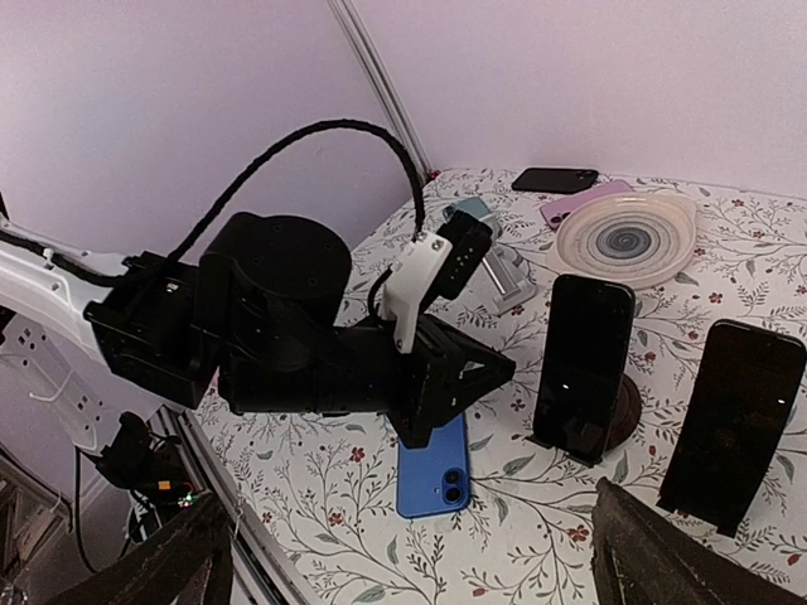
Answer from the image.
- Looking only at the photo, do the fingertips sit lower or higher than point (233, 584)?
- higher
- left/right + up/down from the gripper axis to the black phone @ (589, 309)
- 5.5 inches right, then 2.0 inches down
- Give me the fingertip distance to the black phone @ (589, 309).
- 10.2 inches
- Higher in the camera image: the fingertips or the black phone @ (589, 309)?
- the black phone @ (589, 309)
